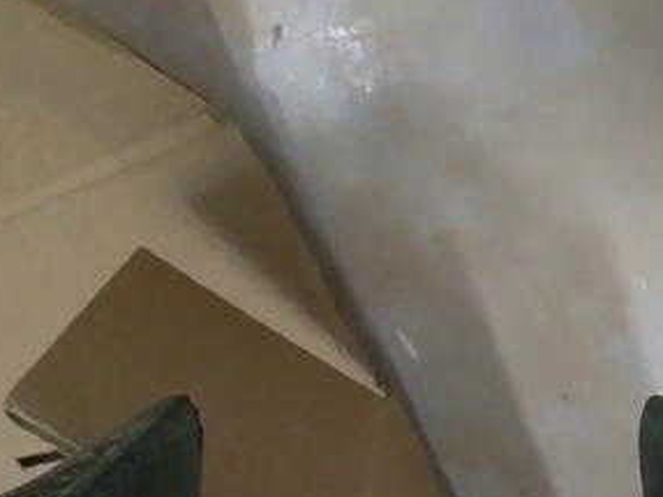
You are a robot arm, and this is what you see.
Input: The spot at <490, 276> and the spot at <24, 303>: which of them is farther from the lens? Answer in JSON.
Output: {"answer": "spot at <24, 303>"}
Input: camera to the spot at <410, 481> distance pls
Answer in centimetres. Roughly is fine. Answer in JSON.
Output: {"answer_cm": 21}
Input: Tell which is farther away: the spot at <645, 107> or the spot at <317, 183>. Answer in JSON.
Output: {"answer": "spot at <317, 183>"}
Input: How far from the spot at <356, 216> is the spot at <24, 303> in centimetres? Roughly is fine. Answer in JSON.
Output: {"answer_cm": 9}
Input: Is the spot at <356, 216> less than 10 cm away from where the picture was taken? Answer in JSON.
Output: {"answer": false}
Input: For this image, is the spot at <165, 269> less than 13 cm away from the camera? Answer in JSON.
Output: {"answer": false}
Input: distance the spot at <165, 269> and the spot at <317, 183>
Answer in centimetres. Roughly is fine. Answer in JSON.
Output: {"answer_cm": 4}
